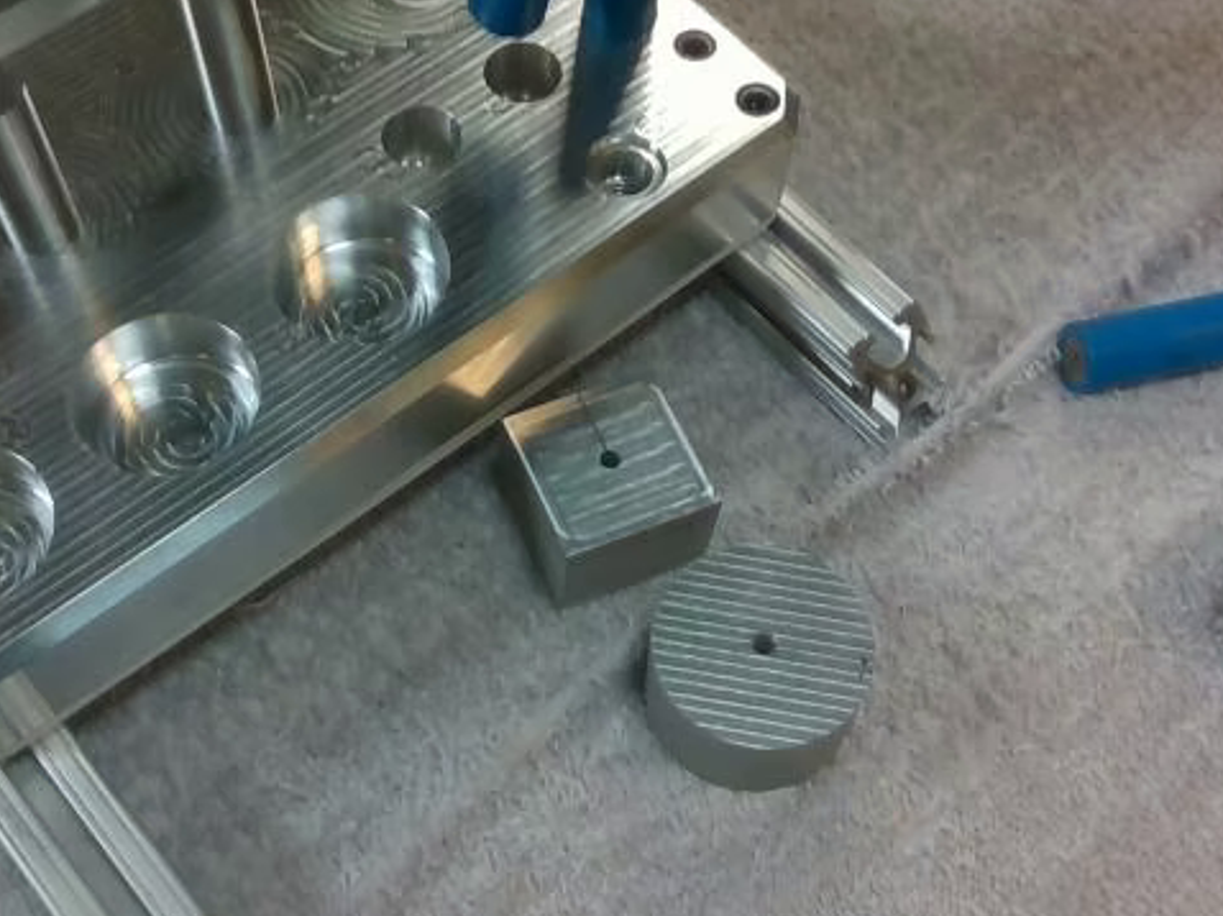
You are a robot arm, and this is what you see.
The real width of the metal block is roughly 1.7 inches.
The estimated width of the disc is 1.9 inches.
The distance from the camera to the metal block is 14.1 inches.
Of the disc and the spare blue cylinder, the more remote from the camera is the spare blue cylinder.
